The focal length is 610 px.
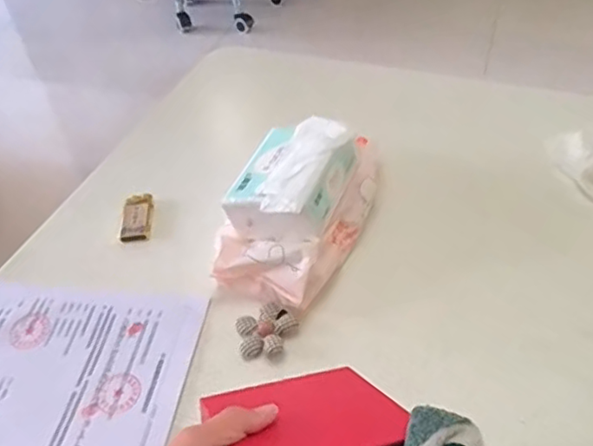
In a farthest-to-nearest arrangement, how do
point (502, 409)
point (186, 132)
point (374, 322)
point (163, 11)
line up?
point (163, 11), point (186, 132), point (374, 322), point (502, 409)

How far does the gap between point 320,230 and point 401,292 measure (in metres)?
0.111

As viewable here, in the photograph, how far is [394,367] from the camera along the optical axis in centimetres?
57.4

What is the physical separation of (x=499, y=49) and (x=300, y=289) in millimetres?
1715

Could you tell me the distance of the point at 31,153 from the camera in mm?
2032

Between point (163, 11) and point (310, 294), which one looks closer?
point (310, 294)

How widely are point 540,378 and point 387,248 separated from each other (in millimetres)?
207

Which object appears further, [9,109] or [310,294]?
[9,109]

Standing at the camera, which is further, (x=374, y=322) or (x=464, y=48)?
(x=464, y=48)

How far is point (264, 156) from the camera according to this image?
0.672 m

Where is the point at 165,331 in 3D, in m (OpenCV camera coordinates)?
(-0.135, 0.111, 0.627)

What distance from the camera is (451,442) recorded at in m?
0.336

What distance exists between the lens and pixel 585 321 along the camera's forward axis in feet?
1.977

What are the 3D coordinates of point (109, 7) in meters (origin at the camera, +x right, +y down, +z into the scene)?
(-0.665, -0.766, 2.176)

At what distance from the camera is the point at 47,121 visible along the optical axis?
2060mm

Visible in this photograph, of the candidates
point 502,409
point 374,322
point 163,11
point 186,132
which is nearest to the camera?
point 502,409

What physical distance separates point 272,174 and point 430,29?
1.646 meters

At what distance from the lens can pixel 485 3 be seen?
204.1 cm

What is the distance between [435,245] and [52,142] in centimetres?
171.2

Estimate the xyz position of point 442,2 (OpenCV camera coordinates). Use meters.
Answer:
(0.498, -0.753, 2.088)

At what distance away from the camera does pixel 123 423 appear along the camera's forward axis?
1.838 ft

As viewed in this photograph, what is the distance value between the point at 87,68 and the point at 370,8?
998 millimetres

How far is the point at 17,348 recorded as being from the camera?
63.1 cm
